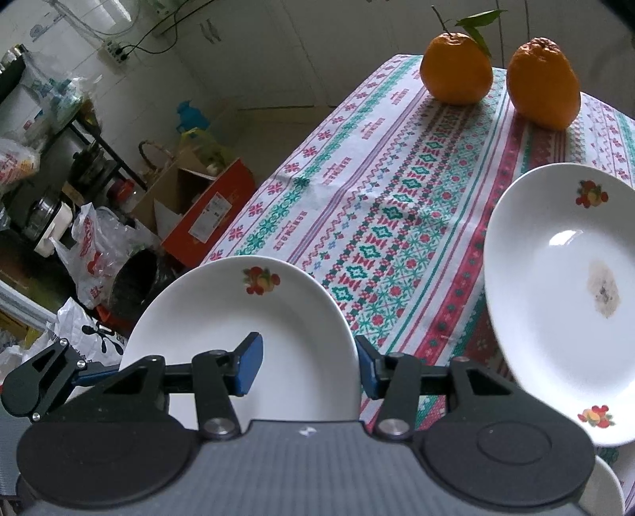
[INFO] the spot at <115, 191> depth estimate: 46 inches
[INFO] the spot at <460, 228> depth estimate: 7 inches
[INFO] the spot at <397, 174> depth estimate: 9 inches
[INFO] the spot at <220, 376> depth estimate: 3 inches
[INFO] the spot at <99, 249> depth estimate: 35 inches
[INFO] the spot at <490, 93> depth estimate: 10 inches
